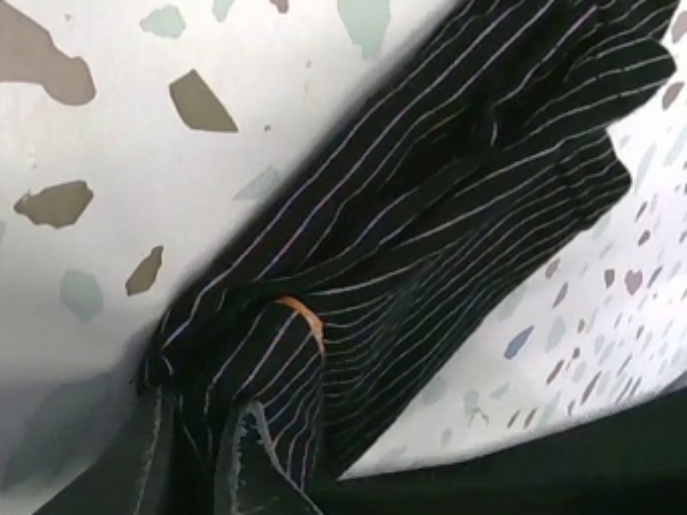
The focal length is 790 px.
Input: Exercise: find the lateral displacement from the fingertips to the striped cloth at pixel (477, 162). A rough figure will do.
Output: right: 6 centimetres
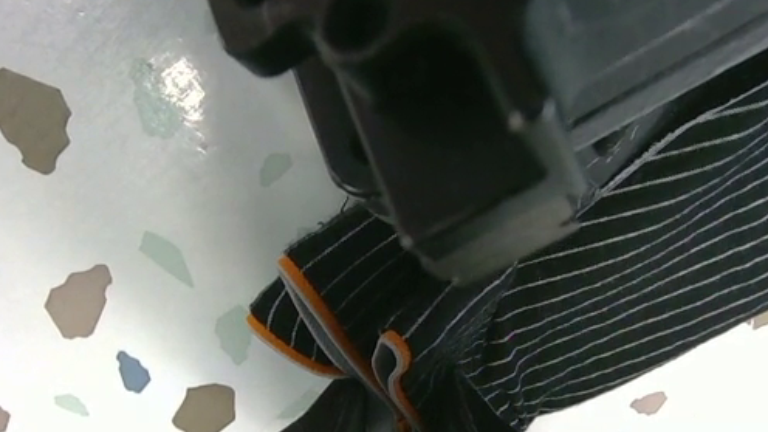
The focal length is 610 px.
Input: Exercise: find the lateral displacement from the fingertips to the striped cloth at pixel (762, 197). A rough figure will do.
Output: right: 9 centimetres
